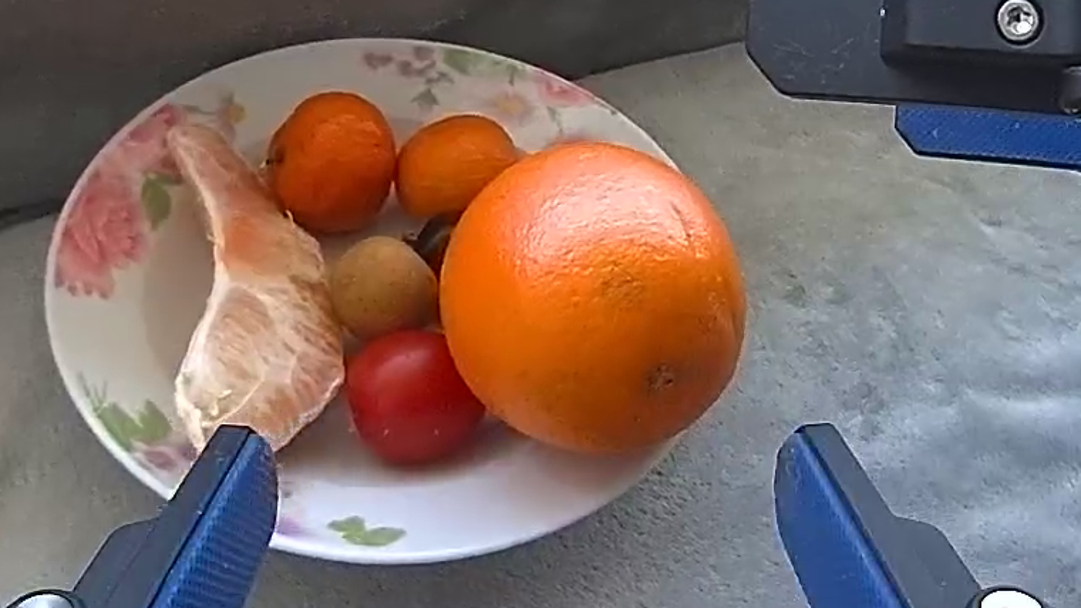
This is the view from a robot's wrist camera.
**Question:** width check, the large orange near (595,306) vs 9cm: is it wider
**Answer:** nope

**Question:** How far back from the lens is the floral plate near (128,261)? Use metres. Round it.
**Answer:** 0.22m

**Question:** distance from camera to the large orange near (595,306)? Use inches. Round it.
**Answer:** 6in

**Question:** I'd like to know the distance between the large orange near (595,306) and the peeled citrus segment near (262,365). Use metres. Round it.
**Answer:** 0.08m

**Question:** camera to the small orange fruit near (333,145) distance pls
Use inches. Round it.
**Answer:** 9in

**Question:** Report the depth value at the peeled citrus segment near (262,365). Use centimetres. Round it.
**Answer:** 18cm

